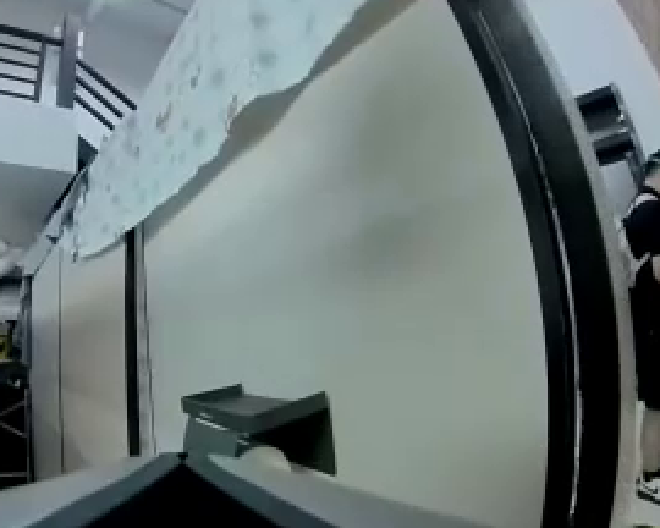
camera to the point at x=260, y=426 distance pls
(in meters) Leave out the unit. 0.34
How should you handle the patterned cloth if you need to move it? I should pinch it gently by a loose edge and pull slowly so that it doesn't snag or tear.
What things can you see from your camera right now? I can see large pale panels with black frames, a light patterned cloth, a dark angular bracket-like part, a black railing, and part of a person in dark clothing.
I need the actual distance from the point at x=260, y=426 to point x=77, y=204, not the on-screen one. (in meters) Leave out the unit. 1.32
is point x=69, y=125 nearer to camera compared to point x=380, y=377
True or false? false
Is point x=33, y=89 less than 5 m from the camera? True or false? true
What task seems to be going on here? The task isn't clear from this photo, as nothing is plainly being gripped or worked on.
